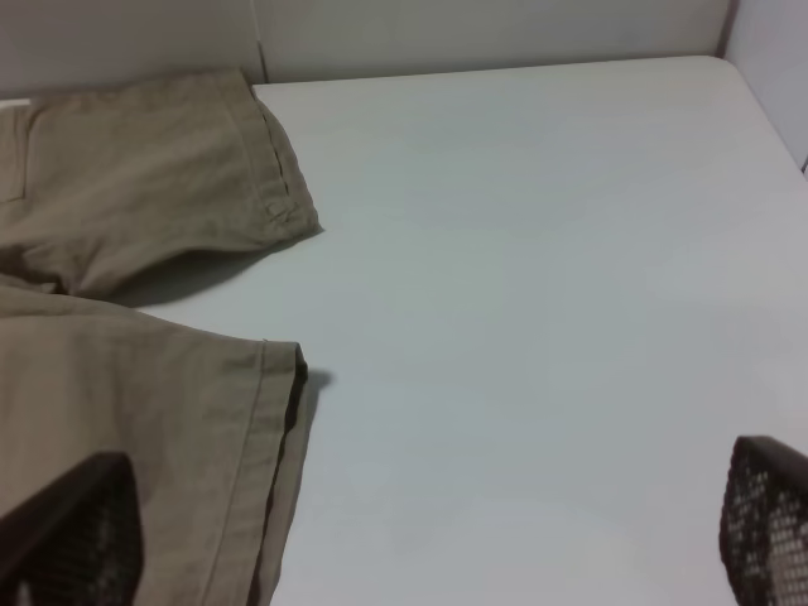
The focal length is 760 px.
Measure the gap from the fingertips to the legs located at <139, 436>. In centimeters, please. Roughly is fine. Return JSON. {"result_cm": 34}
